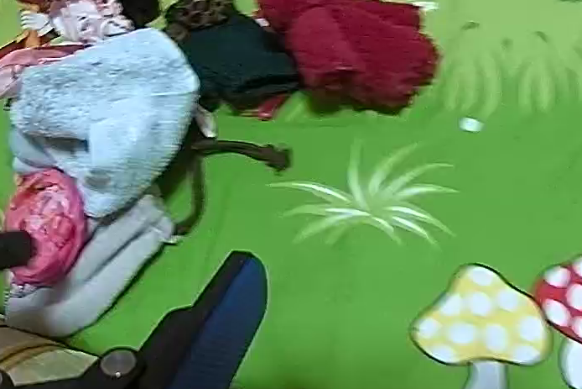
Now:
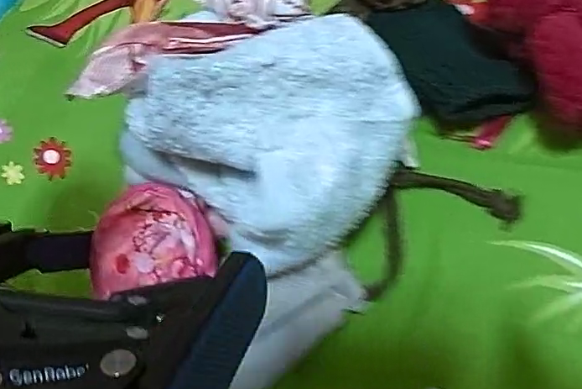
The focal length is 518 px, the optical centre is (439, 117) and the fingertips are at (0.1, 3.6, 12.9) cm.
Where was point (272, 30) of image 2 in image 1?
[102, 42]
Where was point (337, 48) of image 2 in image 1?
[142, 49]
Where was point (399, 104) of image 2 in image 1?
[188, 85]
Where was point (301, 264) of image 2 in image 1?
[126, 204]
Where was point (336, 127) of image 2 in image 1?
[142, 102]
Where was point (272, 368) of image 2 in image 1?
[109, 290]
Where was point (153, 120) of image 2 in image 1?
[25, 110]
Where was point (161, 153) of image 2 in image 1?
[33, 137]
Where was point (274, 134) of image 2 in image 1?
[101, 111]
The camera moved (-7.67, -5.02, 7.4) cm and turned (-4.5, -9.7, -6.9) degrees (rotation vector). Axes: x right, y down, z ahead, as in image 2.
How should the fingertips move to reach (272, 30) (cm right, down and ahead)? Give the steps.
In image 1: (102, 42)
Lens distortion: too large to triangulate
Depth by eye: about 22.9 cm
Right of the camera: about -7.7 cm
Down from the camera: about -4.0 cm
From the fingertips = (right, down, depth) - fingertips = (-7.7, -4.0, 22.9) - (0.1, 3.6, 12.9) = (-7.8, -7.6, 10.0) cm
Between the fingers? no
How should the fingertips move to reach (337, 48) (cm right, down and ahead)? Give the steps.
In image 1: (142, 49)
Lens distortion: too large to triangulate
Depth by eye: about 20.9 cm
Right of the camera = (x - centre x) * depth / focal length = (337 - 439) * 20.9 / 518 = -4.1 cm
Down from the camera = (y - centre y) * depth / focal length = (48 - 117) * 20.9 / 518 = -2.8 cm
From the fingertips = (right, down, depth) - fingertips = (-4.1, -2.8, 20.9) - (0.1, 3.6, 12.9) = (-4.2, -6.4, 8.0) cm
Between the fingers? no
